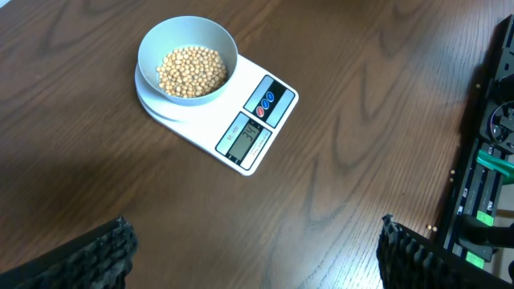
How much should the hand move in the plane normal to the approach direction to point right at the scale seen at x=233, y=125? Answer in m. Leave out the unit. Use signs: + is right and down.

(-0.036, 0.064)

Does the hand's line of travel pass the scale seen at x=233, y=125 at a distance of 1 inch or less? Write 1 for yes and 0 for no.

0

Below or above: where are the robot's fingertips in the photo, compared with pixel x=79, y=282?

above

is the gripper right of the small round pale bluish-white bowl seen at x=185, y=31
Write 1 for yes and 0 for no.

1

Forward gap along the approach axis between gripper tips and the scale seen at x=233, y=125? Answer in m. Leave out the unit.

0.268

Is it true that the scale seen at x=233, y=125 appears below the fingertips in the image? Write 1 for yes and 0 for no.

0

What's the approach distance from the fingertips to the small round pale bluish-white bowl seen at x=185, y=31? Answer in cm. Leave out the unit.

30.8

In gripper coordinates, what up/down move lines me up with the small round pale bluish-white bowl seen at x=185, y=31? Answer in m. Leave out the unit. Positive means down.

-0.055

